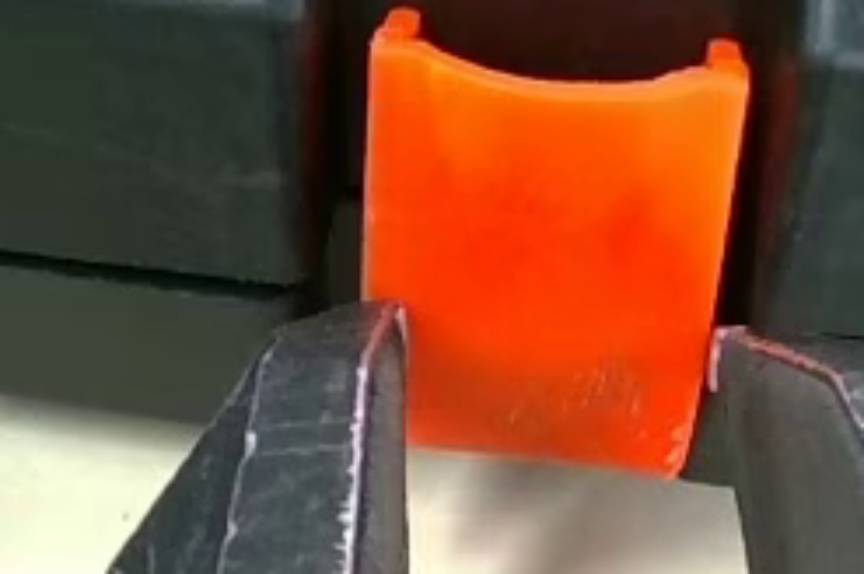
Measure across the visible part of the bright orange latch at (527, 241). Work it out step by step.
Real size ≈ 2.7 cm
Endpoints: (365, 226), (723, 261)
Size in the image = √((723 − 365)² + (261 − 226)²) = 360 px
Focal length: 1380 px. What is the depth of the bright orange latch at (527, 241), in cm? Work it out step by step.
Distance = focal length × real size / size in the image = 1380 × 2.7 / 360 = 10.4 cm
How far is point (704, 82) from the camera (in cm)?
9.5
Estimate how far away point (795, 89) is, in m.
0.093
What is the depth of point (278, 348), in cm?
9.5
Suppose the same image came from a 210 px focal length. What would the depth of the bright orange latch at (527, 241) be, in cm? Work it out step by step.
Distance = focal length × real size / size in the image = 210 × 2.7 / 360 = 1.6 cm
